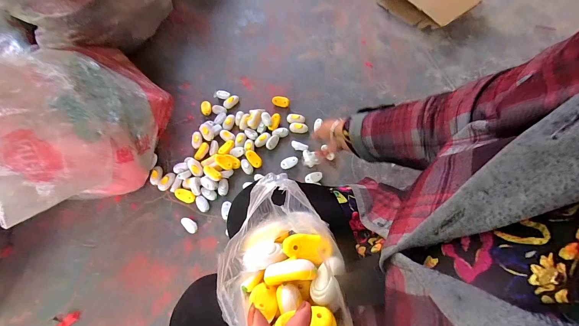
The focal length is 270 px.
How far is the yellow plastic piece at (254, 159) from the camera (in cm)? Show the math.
Endpoints: (246, 150), (260, 167)
Real size ≈ 6.6 cm
Size in the image = sqrt((260 - 246)^2 + (167 - 150)^2) = 22 px
Distance = focal length * real size / size in the image = 270 * 6.6 / 22 = 81.0 cm
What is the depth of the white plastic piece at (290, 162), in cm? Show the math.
Endpoints: (280, 166), (298, 159)
Real size ≈ 6.1 cm
Size in the image = sqrt((298 - 280)^2 + (166 - 159)^2) = 19 px
Distance = focal length * real size / size in the image = 270 * 6.1 / 19 = 86.7 cm
